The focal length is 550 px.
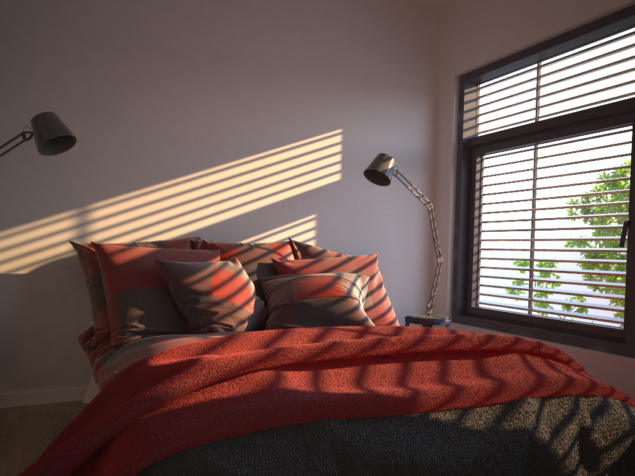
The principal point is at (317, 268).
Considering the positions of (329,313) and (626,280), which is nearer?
(329,313)

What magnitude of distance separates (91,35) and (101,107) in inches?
17.0

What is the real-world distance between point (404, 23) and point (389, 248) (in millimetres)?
1765

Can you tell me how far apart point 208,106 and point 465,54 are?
2002 mm

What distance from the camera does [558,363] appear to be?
2.28m

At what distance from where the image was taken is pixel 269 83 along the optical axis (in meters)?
3.83

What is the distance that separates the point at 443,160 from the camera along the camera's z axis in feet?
14.4

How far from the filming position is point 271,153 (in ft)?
12.7

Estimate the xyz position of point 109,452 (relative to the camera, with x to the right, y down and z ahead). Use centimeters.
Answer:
(-60, 53, 158)

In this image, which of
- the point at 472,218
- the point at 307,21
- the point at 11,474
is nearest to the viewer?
the point at 11,474

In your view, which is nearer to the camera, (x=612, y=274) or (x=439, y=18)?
(x=612, y=274)

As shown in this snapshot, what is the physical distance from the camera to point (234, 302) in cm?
287

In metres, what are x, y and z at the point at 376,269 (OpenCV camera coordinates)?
(0.38, 0.01, 3.55)

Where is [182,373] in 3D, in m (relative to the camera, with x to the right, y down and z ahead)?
(-0.41, 0.32, 1.66)

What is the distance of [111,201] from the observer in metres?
3.41

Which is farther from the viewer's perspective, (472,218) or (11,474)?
(472,218)

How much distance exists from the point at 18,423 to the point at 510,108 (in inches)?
148

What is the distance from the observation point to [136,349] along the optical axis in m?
2.50

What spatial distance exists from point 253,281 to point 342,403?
1792mm

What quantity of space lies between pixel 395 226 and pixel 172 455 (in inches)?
125

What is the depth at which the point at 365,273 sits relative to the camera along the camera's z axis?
347 cm

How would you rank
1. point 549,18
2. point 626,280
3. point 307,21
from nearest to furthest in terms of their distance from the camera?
point 626,280 < point 549,18 < point 307,21

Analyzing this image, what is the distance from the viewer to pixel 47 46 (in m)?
3.22
